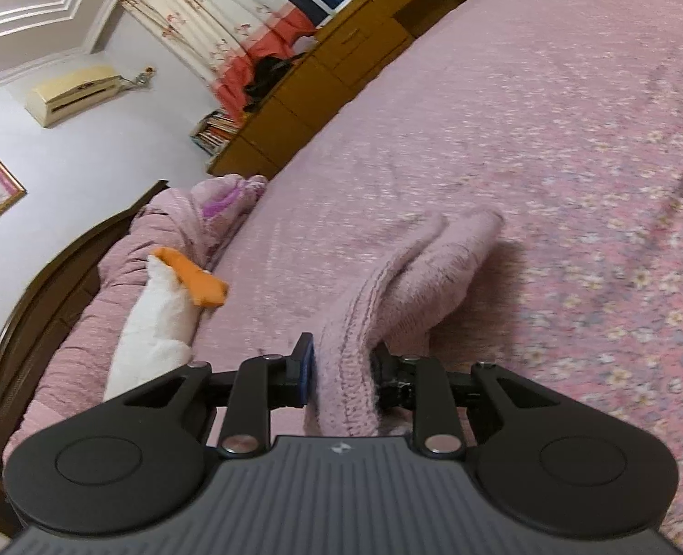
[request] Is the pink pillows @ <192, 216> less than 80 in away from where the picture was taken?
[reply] yep
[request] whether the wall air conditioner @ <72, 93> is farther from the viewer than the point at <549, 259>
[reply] yep
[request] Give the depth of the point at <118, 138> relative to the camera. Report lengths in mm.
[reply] 1894 mm
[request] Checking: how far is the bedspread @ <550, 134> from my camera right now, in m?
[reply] 0.232 m
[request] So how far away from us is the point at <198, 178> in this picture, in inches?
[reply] 93.4 in
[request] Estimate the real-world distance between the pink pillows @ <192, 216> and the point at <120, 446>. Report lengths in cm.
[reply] 128.7 cm
